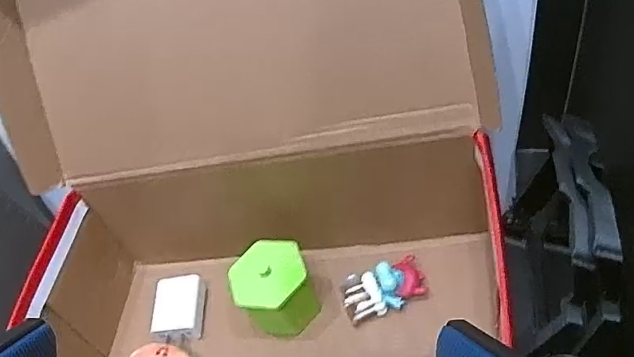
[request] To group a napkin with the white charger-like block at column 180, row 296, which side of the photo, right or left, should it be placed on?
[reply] left
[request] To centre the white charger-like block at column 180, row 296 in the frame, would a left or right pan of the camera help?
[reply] left
